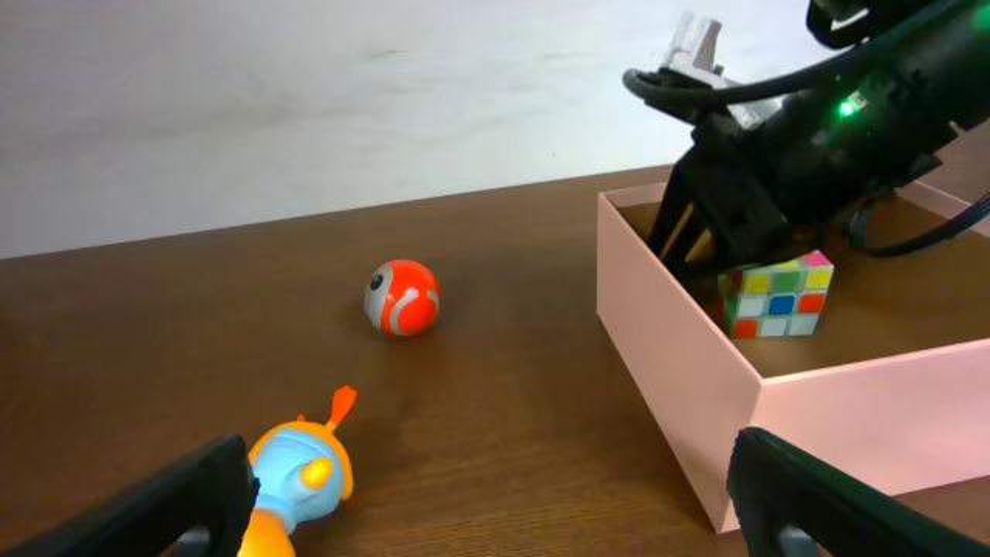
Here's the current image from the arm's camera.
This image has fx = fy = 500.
Horizontally speaking, is the multicoloured puzzle cube at (771, 296) between the orange-and-blue toy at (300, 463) and the left edge of the image? -> No.
Switching this landscape shot to portrait by rotating it 90 degrees to the right, is the red ball above or below the multicoloured puzzle cube at (771, 296)? -> Above.
During a left-to-right gripper sweep in the camera's view, is the orange-and-blue toy reached before or after the gripper's present spot? -> Before.
Would the red ball lead if the orange-and-blue toy and the red ball got reeled in toward the camera together? -> No.
Would a small move of the gripper to the camera's right take it farther from the red ball? -> Yes.
Suppose both were swapped for identical balls at the same spots. Which ball would appear larger, the orange-and-blue toy or the red ball? -> The orange-and-blue toy.
